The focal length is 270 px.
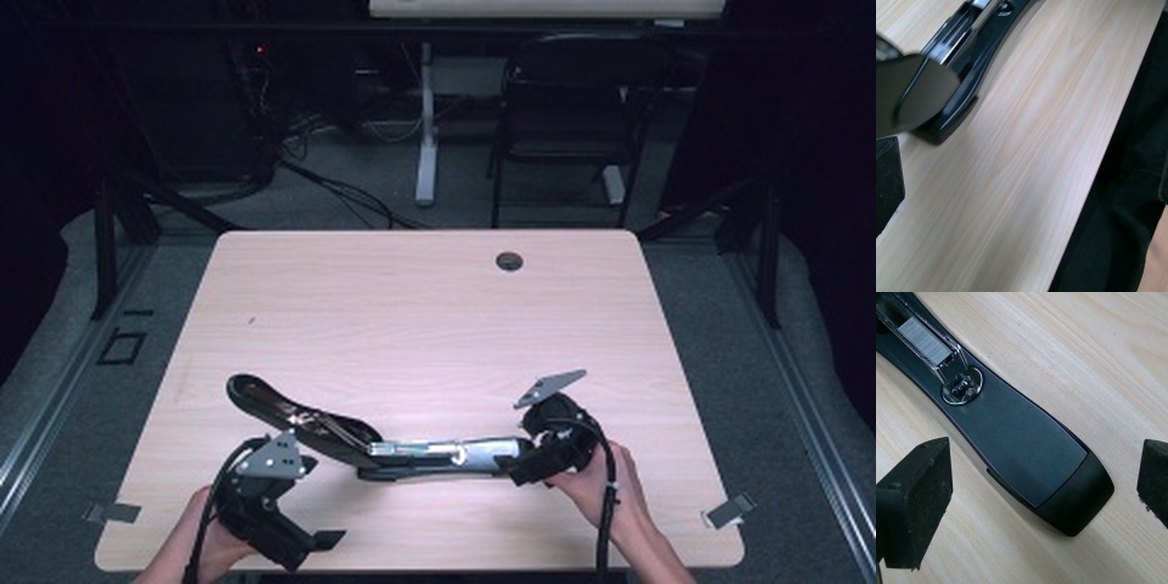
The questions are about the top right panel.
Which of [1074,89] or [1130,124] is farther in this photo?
[1130,124]

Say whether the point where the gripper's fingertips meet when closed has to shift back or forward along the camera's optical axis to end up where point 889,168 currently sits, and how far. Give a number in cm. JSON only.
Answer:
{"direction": "back", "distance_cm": 3.1}

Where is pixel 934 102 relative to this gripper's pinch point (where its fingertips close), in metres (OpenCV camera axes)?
(-0.057, -0.027, 0.040)

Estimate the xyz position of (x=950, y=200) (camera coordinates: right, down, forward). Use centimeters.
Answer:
(-4.9, 3.7, 17.9)

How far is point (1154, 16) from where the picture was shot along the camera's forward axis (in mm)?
278

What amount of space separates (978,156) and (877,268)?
0.311 ft

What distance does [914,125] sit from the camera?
0.461 feet

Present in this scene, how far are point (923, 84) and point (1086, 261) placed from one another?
0.176 m

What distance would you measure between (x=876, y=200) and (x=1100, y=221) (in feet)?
0.640

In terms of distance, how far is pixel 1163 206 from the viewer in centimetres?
21.5

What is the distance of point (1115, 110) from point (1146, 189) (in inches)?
2.84

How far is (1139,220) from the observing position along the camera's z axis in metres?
0.221

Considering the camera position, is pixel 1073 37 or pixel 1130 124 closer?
pixel 1073 37

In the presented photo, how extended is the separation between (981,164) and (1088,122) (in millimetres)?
95

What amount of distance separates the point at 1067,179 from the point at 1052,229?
0.127 ft

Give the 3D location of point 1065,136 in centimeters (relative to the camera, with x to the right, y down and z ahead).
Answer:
(3.4, -0.7, 21.2)

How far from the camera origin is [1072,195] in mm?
195

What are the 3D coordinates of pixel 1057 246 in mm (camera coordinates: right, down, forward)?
(24, 68, 181)

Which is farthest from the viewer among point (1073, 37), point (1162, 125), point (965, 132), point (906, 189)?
point (1162, 125)

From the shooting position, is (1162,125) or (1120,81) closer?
(1120,81)

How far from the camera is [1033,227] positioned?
0.182 meters

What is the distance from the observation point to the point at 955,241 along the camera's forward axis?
17.0 cm

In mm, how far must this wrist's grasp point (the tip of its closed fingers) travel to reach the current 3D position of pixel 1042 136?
97

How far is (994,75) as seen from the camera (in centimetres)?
22.1

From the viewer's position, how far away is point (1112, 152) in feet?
0.887

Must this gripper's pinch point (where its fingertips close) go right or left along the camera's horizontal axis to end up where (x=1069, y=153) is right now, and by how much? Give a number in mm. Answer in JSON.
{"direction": "right", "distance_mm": 30}

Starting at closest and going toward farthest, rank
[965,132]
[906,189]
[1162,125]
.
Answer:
[906,189], [965,132], [1162,125]
